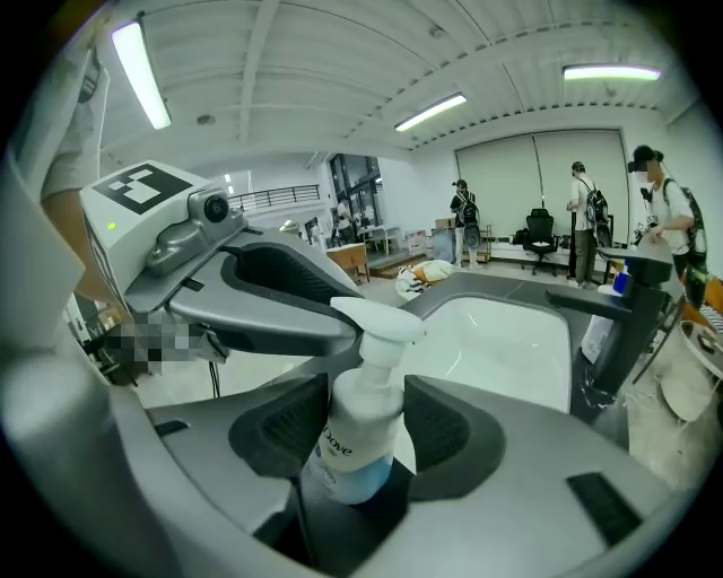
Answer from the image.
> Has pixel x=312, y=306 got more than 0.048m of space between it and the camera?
Yes
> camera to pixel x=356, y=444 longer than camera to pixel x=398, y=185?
No
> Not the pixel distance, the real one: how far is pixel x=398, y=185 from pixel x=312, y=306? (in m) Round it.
That's roughly 5.5m.
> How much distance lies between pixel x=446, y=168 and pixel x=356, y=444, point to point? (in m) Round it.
Approximately 5.0m.
